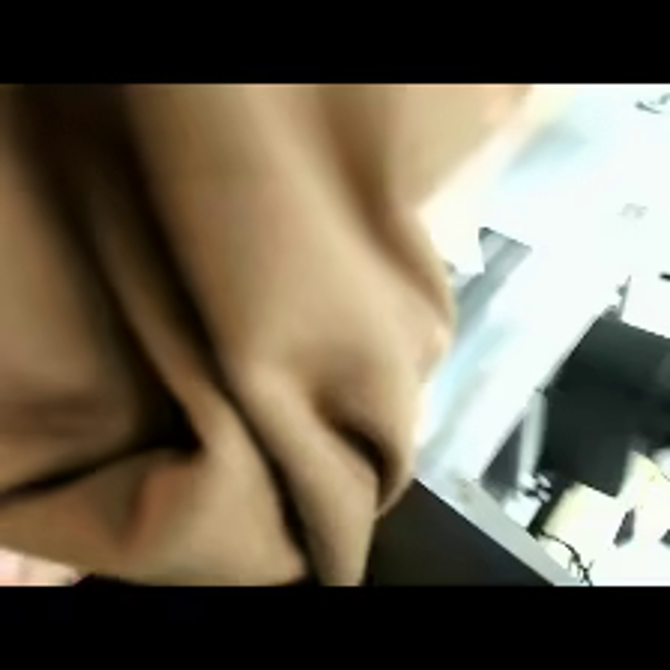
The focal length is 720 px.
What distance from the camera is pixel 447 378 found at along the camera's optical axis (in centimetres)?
43.6

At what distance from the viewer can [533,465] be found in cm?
59.9

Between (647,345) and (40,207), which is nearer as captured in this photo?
(40,207)

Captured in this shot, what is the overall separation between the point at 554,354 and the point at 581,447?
0.07m

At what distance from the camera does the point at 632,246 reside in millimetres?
658

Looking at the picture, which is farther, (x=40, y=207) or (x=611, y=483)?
(x=611, y=483)

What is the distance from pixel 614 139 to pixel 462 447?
261mm

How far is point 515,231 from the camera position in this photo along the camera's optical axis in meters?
0.45

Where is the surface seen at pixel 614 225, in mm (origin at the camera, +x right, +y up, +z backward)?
(255, 102, -605)

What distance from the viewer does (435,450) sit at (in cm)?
45.6

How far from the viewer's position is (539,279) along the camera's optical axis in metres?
0.51

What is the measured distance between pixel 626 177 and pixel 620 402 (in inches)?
7.91

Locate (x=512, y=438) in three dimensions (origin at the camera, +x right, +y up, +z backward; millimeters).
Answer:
(153, -70, -548)

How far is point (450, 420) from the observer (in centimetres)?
46.2

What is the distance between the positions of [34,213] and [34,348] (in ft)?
0.11

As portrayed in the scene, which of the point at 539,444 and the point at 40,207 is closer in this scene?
the point at 40,207

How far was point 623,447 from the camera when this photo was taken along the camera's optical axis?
519 mm

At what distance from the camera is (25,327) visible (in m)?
0.18

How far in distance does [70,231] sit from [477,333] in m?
0.32

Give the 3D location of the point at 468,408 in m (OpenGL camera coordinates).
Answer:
(0.103, -0.041, -0.476)

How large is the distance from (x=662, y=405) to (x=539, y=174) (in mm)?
184
